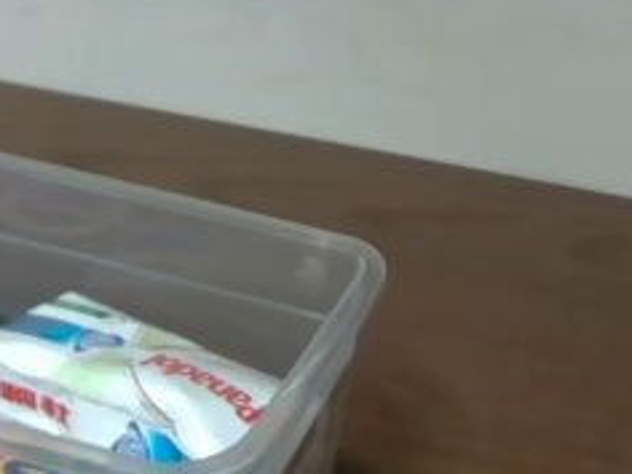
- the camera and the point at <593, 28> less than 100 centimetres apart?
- Yes.
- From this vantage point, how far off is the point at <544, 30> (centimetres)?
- It's 56.7 centimetres away.
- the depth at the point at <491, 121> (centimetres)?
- Estimated at 60.5 centimetres.
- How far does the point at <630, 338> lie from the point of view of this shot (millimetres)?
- 434 millimetres.
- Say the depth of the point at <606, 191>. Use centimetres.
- Estimated at 59.8 centimetres.
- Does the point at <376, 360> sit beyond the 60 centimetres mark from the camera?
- No.
